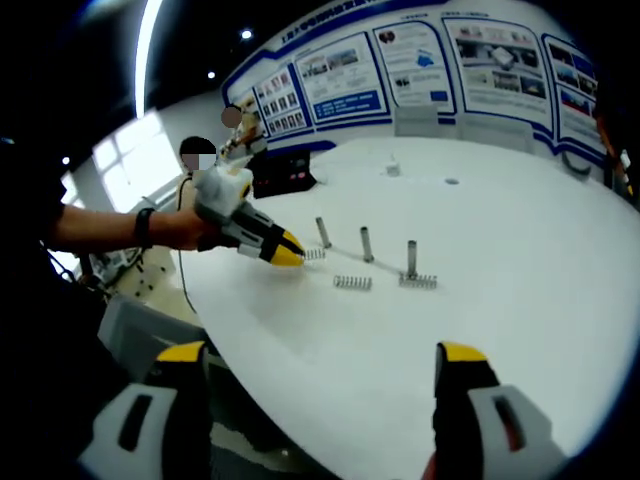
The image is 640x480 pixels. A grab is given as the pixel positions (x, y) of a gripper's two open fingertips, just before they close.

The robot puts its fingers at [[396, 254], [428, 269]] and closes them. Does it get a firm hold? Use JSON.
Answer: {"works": true}

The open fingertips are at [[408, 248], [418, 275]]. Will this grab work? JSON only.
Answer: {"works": true}

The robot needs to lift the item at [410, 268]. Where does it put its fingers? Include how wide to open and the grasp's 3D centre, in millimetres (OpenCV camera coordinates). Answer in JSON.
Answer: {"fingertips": [[395, 253], [429, 270]], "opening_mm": 56, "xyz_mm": [115, 18, 255]}

